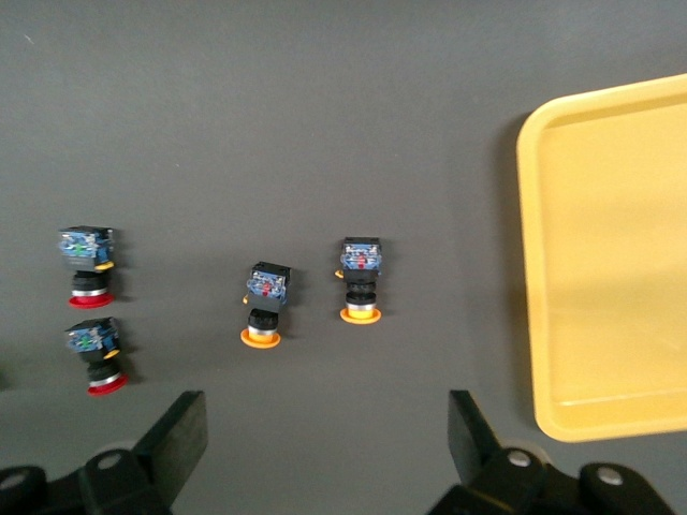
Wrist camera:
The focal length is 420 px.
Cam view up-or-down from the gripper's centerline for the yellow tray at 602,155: up
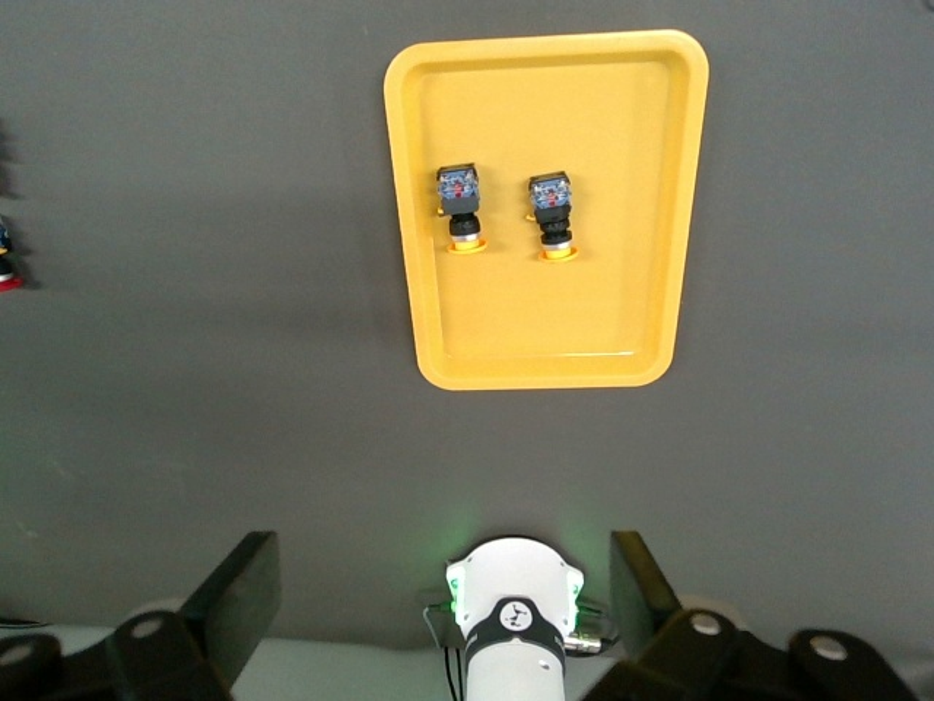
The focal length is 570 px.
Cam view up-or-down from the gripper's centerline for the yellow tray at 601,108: up
